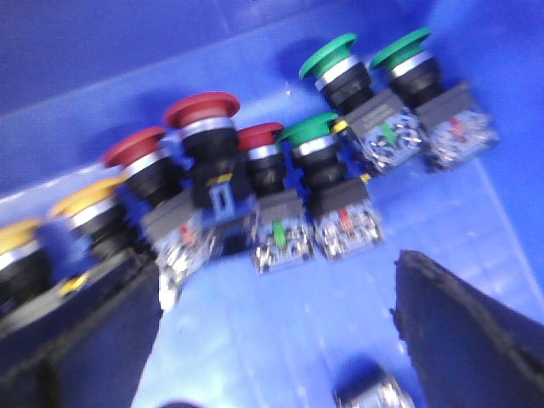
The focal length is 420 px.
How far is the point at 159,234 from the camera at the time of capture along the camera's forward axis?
207 mm

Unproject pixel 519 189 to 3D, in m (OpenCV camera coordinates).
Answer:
(0.137, 0.001, 0.235)

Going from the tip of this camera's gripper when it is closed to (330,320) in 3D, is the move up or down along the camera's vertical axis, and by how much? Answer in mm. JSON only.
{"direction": "down", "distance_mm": 41}

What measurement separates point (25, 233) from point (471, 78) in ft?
0.801

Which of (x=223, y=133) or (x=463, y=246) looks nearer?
(x=223, y=133)

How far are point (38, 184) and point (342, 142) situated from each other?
0.546 ft

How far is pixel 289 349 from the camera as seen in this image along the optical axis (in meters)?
0.230

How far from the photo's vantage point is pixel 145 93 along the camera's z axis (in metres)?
0.238

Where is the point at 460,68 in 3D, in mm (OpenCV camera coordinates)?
(106, -67, 239)

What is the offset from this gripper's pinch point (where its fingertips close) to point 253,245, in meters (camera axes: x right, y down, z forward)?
(-0.009, -0.004, 0.092)

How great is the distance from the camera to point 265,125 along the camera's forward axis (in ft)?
0.686

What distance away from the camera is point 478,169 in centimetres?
25.0

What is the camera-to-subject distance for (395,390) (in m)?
0.205

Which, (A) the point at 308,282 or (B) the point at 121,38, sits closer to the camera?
(B) the point at 121,38

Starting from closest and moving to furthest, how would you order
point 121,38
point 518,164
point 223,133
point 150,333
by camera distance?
point 150,333
point 223,133
point 121,38
point 518,164

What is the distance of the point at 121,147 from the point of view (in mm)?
198

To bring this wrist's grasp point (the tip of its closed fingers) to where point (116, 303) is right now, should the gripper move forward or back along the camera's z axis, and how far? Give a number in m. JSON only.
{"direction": "back", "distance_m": 0.028}

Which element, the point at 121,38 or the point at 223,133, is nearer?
the point at 223,133

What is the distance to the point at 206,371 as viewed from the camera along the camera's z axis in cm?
22.6

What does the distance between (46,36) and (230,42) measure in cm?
9.8

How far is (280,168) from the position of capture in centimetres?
21.5

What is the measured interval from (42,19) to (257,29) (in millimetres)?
116

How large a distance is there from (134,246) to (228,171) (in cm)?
6.5

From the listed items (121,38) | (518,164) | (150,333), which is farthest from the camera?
(518,164)

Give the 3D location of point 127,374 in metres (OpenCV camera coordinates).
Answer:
(-0.033, 0.042, 0.095)

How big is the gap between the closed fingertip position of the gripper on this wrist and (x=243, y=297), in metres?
0.121

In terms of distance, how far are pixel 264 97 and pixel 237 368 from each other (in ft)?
0.497
